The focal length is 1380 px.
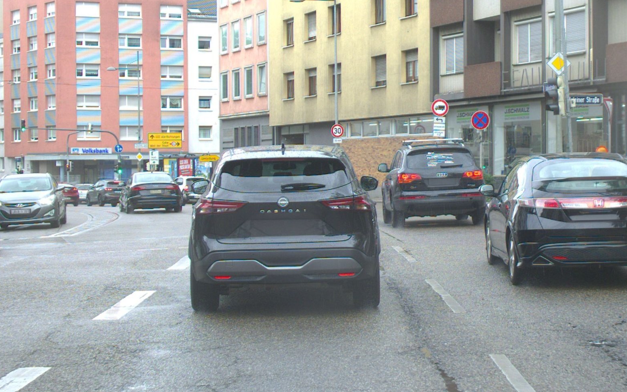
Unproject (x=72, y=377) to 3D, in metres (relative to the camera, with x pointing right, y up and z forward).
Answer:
(-1.69, -1.26, 9.72)

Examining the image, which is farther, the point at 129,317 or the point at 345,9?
the point at 345,9

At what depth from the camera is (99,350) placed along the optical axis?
1101 centimetres

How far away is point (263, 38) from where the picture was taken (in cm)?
7759

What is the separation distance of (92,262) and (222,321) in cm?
857

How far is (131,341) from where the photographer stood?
1153 centimetres

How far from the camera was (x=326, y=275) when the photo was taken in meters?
12.3

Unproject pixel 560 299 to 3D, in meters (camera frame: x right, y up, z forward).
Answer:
(2.53, -1.05, 14.11)

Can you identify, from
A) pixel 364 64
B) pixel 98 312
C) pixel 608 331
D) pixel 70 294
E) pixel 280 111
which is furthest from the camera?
pixel 280 111

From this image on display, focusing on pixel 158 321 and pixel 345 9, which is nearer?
pixel 158 321

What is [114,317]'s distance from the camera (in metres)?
13.1

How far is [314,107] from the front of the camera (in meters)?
69.4

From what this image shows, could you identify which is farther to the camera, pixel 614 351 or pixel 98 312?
pixel 98 312

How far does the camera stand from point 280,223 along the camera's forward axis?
12.4m

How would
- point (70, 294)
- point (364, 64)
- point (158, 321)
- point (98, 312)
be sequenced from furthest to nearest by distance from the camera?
point (364, 64), point (70, 294), point (98, 312), point (158, 321)

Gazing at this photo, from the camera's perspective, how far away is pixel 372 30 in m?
62.2

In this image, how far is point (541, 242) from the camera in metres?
14.5

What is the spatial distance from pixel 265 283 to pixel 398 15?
47760 mm

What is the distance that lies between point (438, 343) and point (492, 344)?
434mm

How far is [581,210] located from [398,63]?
149ft

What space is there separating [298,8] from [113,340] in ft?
199

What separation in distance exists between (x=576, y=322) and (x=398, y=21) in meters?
47.8

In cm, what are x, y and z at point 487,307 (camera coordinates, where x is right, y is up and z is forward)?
(173, -109, 1366)
